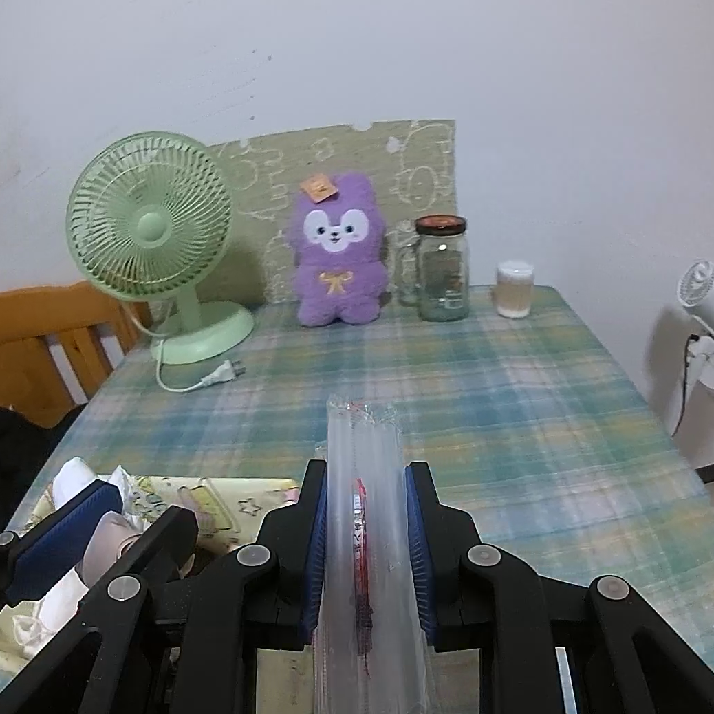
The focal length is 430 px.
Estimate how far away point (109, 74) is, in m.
0.47
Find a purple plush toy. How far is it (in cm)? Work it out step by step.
Position in the image: (341, 278)
Opposite edges: (294, 251), (381, 247)
Apparent span = √((381 - 294)² + (251 - 247)²) = 87 px
Actual span ≈ 12.4 cm
Distance = focal length × actual span / apparent span = 430 × 12.4 / 87 = 61.3 cm
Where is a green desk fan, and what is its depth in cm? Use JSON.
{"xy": [150, 206], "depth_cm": 41.6}
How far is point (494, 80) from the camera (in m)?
0.51
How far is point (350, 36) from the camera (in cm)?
47.6
